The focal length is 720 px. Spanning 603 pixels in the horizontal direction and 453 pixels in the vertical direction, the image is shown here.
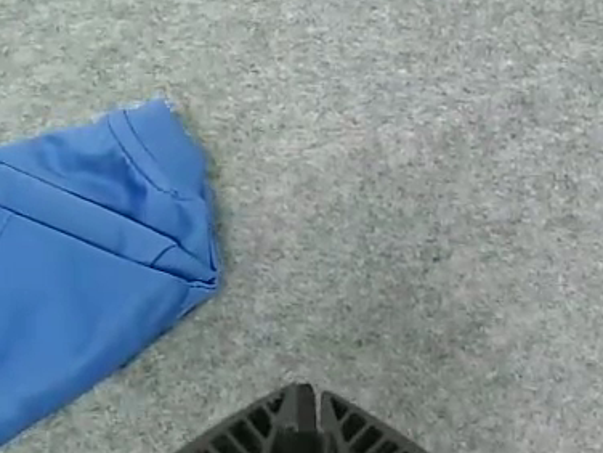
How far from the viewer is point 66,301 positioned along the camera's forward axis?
11.51 inches

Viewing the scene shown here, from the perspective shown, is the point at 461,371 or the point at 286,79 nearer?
the point at 461,371

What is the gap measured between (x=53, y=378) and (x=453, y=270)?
0.17 metres

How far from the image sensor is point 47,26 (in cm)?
38.0

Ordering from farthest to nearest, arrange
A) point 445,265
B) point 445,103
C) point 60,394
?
point 445,103 > point 445,265 > point 60,394

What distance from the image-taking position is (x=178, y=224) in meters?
0.31

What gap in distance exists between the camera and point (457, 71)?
0.38m

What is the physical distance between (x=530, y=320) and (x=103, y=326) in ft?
0.59

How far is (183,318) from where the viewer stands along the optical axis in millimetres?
305

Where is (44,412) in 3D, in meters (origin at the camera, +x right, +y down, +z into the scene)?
(-0.097, 0.071, 0.280)

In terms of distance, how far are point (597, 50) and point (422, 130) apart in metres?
0.12

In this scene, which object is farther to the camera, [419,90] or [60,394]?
[419,90]

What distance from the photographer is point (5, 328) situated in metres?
0.29

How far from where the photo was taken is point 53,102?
358 millimetres

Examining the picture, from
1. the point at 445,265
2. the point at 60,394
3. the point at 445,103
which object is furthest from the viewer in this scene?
the point at 445,103

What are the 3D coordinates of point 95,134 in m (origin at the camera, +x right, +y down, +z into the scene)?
(-0.088, -0.039, 0.326)

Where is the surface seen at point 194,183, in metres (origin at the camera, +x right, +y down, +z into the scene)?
(-0.046, -0.018, 0.321)

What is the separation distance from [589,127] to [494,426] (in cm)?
16.9

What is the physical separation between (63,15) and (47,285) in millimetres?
158

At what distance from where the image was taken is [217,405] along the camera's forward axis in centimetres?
28.7

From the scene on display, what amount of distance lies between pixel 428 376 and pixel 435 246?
0.205 feet

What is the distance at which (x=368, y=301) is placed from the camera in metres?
0.31
